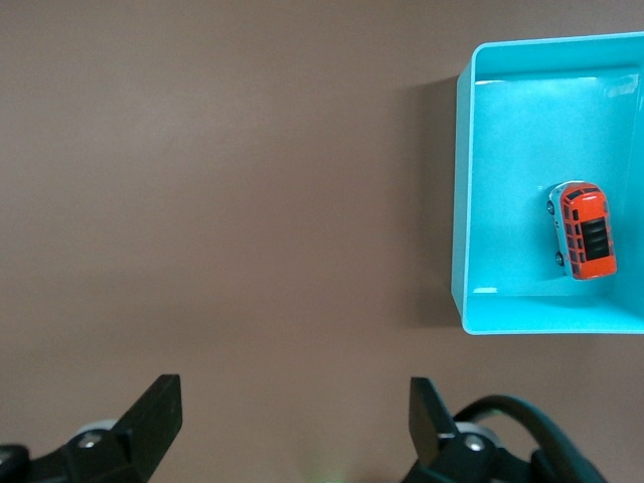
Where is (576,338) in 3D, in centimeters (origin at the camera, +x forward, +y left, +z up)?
(55.3, -36.1, -13.7)

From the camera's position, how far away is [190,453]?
0.657 meters

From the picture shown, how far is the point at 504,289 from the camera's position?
1.792ft

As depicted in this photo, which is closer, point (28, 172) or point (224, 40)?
point (224, 40)

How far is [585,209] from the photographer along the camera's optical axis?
46.4 cm

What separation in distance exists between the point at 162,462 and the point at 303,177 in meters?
0.547

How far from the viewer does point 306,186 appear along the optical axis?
542 millimetres

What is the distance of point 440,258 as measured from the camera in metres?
0.546

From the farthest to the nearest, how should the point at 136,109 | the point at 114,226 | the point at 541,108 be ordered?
the point at 114,226 > the point at 136,109 > the point at 541,108

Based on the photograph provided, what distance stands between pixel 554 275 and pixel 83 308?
711 millimetres

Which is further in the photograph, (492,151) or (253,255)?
(253,255)

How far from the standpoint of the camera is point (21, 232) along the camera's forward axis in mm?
597

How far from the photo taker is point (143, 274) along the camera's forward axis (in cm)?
59.3

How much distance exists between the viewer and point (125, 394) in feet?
2.112

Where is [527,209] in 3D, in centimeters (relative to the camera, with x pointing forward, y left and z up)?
(52.1, -27.3, 4.5)

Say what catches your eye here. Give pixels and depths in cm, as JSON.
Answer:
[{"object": "box", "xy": [461, 200], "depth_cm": 47.5}, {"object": "bus", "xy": [584, 229], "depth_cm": 46.9}]

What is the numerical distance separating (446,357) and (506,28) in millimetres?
450

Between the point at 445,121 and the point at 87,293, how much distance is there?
1.943 ft
